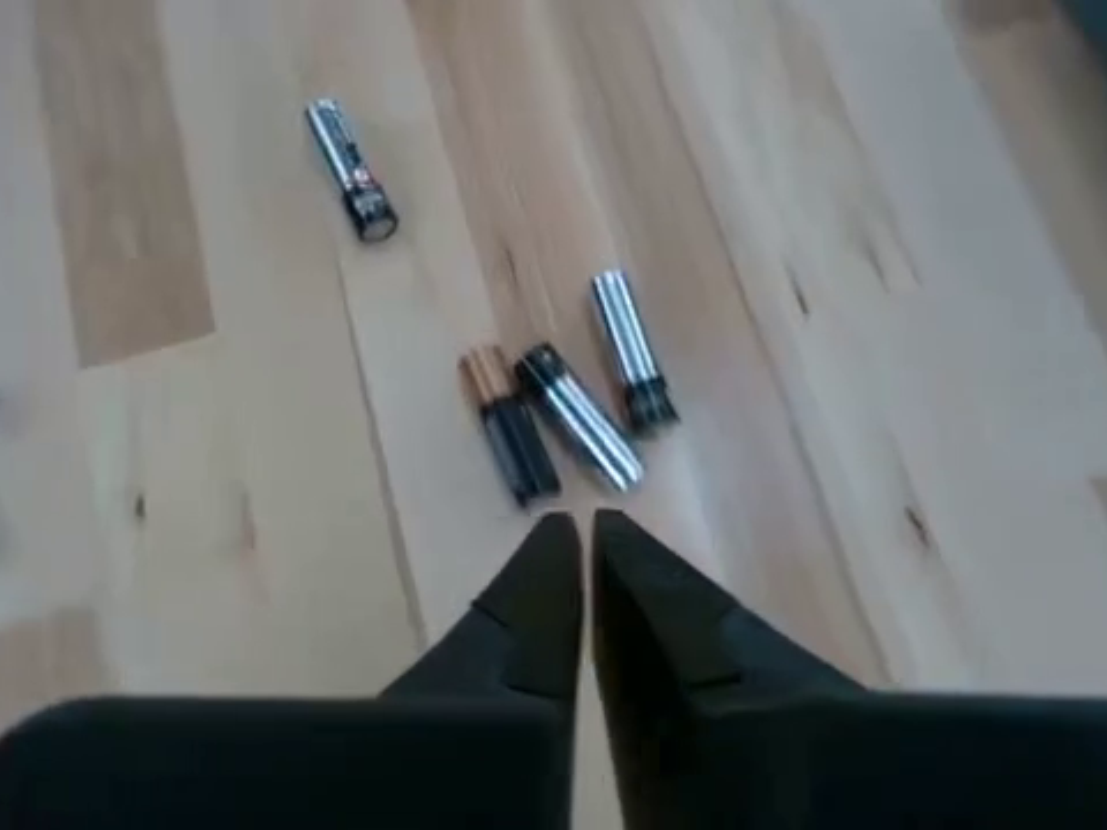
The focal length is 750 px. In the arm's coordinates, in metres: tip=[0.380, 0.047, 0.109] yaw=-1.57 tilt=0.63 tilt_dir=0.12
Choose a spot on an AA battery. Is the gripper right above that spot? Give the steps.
AA battery: at (593, 436)
Going straight down, the gripper lands at: (572, 586)
Error right in the picture ~ 0.007 m
Error up in the picture ~ 0.041 m
Picture right, in the arm's axes = (cos(yaw), sin(yaw)) = (cos(-1.57), sin(-1.57)) = (0.001, -1.000)
Picture up, in the arm's axes = (-sin(yaw), cos(yaw)) = (1.000, 0.001)
Move = error right * picture right + error up * picture up = 0.007 * (0.001, -1.000) + 0.041 * (1.000, 0.001) = (0.041, -0.007) m
Target = tip + move = (0.380, 0.047) + (0.041, -0.007) = (0.421, 0.040) m
Distance to move = sqrt(0.041**2 + (-0.007)**2) = 0.042 m
Lined up (within 0.02 m)? 0.042 >= 0.02, so no
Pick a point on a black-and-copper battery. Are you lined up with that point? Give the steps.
Black-and-copper battery: at (510, 434)
Going straight down, the gripper lands at: (572, 586)
Error right in the picture ~ -0.017 m
Error up in the picture ~ 0.042 m
Picture right, in the arm's axes = (cos(yaw), sin(yaw)) = (cos(-1.57), sin(-1.57)) = (0.001, -1.000)
Picture up, in the arm's axes = (-sin(yaw), cos(yaw)) = (1.000, 0.001)
Move = error right * picture right + error up * picture up = -0.017 * (0.001, -1.000) + 0.042 * (1.000, 0.001) = (0.042, 0.017) m
Target = tip + move = (0.380, 0.047) + (0.042, 0.017) = (0.422, 0.064) m
Distance to move = sqrt(0.042**2 + 0.017**2) = 0.045 m
Lined up (within 0.02 m)? 0.045 >= 0.02, so no
